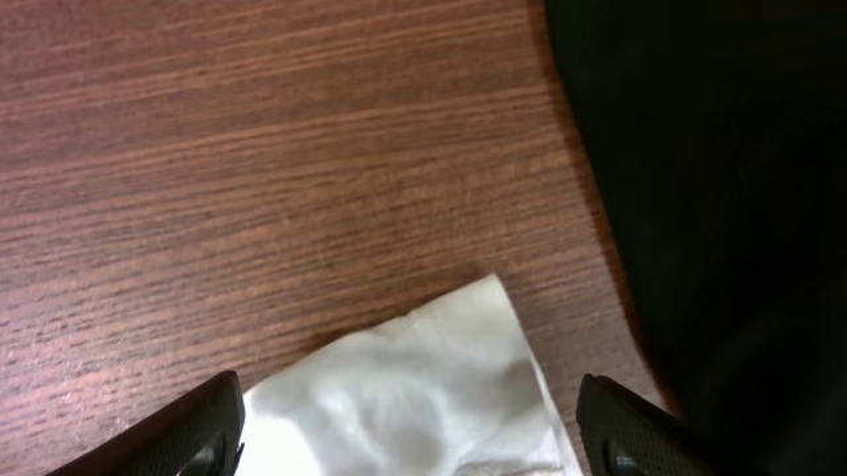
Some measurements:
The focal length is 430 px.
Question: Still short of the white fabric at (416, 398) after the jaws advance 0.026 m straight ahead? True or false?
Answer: False.

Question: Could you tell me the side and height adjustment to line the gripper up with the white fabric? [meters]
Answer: 0.001 m left, 0.015 m down.

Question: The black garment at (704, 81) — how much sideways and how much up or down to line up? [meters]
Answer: 0.084 m right, 0.061 m up.

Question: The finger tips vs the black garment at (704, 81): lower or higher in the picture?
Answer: Lower.

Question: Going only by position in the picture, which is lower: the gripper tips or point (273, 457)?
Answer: Point (273, 457).

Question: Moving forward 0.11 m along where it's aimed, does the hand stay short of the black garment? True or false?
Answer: False.

